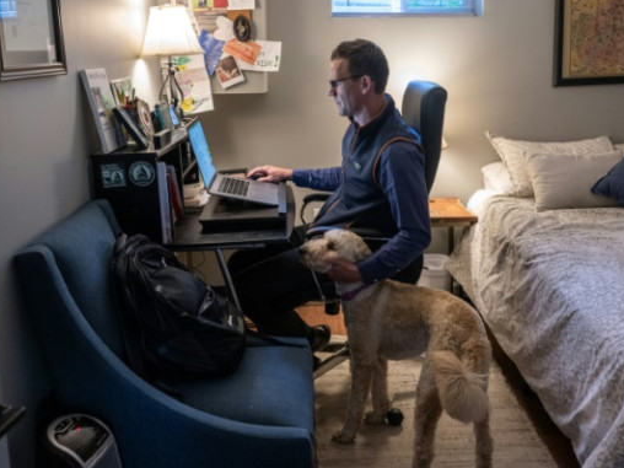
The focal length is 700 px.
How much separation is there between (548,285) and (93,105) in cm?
167

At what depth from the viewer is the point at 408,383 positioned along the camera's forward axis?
114 inches

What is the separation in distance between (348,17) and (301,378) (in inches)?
87.1

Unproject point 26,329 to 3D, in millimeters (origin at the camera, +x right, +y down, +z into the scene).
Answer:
(-688, 230, 1729)

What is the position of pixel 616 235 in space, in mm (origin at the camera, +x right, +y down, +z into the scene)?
(1262, 5, 2858)

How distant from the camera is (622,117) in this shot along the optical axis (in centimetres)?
381

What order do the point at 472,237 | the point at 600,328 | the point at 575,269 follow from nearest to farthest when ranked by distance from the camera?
the point at 600,328 < the point at 575,269 < the point at 472,237

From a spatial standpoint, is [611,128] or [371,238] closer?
[371,238]

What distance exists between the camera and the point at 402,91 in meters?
3.69

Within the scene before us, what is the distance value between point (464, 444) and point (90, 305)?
4.60ft

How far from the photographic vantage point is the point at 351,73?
2.42 m

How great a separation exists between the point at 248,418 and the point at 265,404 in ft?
0.21

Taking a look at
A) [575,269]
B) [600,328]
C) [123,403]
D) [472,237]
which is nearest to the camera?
[123,403]

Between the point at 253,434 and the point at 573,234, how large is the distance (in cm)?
178

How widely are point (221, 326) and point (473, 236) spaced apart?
1866mm

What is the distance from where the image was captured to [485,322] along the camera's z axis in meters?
3.17

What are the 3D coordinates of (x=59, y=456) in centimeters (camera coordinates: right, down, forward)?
(-54, 47, 154)

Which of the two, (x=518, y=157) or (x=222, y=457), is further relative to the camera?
(x=518, y=157)

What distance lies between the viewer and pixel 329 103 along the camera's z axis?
3.68 m

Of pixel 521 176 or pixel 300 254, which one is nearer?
pixel 300 254

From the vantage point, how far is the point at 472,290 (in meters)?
3.36

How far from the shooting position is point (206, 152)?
9.99 feet

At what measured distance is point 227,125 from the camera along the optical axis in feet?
12.1
